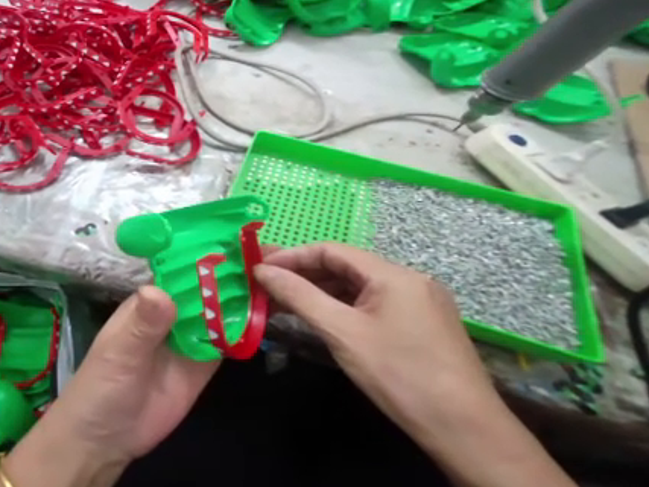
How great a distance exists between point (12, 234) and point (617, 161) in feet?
1.897

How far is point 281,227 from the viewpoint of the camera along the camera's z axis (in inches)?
16.38

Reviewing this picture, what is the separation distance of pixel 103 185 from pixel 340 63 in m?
0.348

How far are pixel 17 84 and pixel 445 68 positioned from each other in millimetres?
437

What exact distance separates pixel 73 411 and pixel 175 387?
0.056 meters

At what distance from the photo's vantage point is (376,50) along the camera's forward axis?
592 mm

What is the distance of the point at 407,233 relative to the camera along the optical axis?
0.446 metres

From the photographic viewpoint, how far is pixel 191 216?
0.970 ft

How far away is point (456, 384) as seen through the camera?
0.261m

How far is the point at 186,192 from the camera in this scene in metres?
0.407

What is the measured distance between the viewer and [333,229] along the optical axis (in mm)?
432

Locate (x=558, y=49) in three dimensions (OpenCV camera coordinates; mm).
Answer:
(124, -142, 309)

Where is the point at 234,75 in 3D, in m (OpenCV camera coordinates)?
(-0.080, -0.233, 0.498)

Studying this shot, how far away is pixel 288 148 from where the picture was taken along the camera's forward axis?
1.430ft

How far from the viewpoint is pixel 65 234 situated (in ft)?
1.161

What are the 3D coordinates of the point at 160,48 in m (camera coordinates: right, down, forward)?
(-0.149, -0.261, 0.445)
